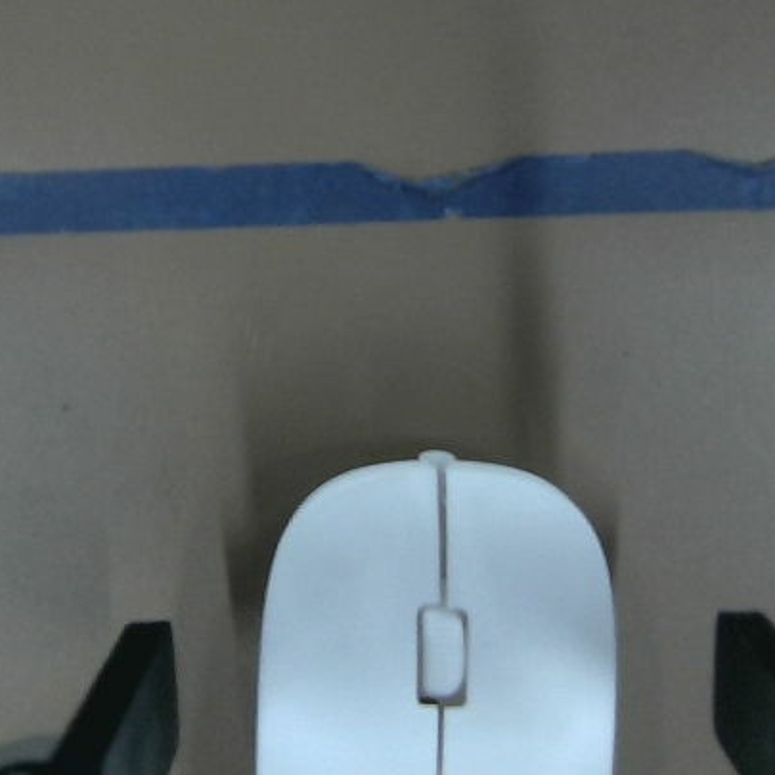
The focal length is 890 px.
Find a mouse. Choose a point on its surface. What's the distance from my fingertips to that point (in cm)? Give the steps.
Where the fingertips would meet: at (438, 636), depth ≈ 16.0 cm
Mouse: at (439, 617), depth ≈ 14.0 cm
Ahead = object depth - fingertip depth = 14.0 - 16.0 = -2.0 cm
Right of the fingertips ≈ -0.1 cm
Down from the fingertips ≈ -1.0 cm
Straight-line distance = √(ahead² + right² + down²) = √((-2.0)² + (-0.1)² + (-1.0)²) = 2.2 cm
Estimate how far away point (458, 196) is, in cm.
14.6
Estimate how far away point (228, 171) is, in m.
0.14
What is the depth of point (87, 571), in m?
0.16
